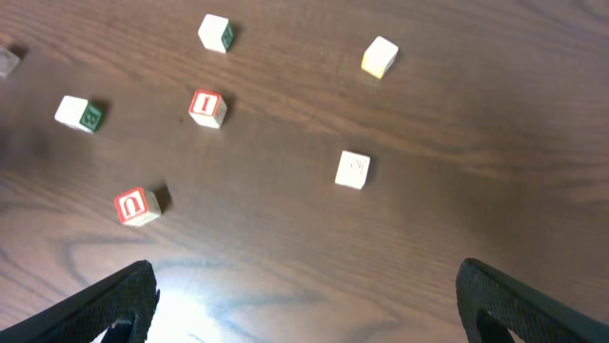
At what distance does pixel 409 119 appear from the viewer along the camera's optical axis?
1.221ft

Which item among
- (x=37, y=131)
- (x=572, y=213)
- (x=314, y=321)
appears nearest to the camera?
(x=314, y=321)

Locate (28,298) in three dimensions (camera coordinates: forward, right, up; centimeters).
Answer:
(33.1, -29.5, -13.9)

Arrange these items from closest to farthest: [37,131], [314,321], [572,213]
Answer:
[314,321] → [572,213] → [37,131]

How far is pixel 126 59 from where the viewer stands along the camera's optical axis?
16.14 inches

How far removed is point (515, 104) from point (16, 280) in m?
0.609

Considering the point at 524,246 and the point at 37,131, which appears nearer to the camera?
the point at 524,246

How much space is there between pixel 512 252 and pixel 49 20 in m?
0.661

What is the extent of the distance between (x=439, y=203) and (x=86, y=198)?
0.406m

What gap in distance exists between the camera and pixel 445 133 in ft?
1.199

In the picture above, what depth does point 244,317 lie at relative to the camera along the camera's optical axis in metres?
0.317

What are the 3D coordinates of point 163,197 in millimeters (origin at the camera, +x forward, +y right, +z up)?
(356, -160, -32)

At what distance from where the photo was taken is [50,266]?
33.9cm

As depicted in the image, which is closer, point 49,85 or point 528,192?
point 528,192

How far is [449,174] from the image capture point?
352mm

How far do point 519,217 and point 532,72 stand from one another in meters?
0.188

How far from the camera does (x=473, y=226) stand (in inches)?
13.19

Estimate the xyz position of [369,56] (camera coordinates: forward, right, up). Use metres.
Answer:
(0.368, 0.081, 0.135)

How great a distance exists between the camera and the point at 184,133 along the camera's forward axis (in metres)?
0.377

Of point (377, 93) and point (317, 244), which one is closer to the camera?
point (317, 244)

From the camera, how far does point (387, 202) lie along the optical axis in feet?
1.133

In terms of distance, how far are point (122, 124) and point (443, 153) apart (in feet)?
1.289

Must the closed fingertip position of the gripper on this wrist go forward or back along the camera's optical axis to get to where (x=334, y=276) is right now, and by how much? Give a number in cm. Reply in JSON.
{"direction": "forward", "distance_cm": 23.1}

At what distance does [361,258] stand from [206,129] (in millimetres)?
235

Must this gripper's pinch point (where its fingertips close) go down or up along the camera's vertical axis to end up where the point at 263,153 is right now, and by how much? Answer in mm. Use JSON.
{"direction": "up", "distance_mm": 54}

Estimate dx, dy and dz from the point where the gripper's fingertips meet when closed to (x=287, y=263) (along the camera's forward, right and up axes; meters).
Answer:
(0.236, -0.014, -0.065)

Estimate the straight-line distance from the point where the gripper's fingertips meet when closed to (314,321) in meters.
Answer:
0.250
